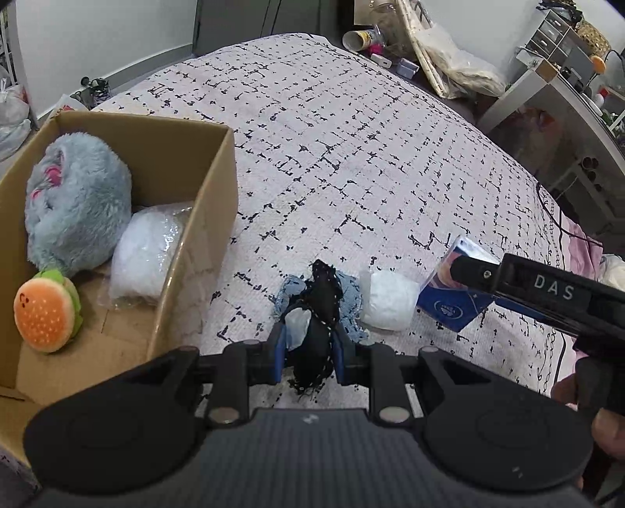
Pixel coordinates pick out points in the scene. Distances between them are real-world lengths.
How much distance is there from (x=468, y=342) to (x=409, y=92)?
44.5 cm

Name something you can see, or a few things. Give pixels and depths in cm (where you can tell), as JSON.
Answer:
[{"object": "bedspread", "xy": [351, 156], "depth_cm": 30.5}, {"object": "small burger plush", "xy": [45, 312]}, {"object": "blue denim scrap", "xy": [347, 301]}]

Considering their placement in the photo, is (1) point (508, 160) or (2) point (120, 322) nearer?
(2) point (120, 322)

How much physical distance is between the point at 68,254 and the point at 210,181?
11.3cm

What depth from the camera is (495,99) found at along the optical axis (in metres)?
0.54

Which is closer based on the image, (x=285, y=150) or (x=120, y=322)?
(x=120, y=322)

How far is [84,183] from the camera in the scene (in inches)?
5.09

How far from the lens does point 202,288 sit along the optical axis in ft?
0.48

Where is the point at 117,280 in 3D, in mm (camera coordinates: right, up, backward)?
(-125, -13, -159)

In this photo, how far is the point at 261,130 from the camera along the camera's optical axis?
11.49 inches

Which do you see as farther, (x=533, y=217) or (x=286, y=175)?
(x=533, y=217)

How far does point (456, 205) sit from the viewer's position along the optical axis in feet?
1.05

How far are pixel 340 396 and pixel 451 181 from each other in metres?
0.30

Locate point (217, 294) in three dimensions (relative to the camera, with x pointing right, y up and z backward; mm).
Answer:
(-67, -24, -203)

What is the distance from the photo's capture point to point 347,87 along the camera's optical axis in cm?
40.2

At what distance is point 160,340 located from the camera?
94 mm

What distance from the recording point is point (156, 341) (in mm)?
91

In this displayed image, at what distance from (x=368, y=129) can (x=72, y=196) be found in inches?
13.39
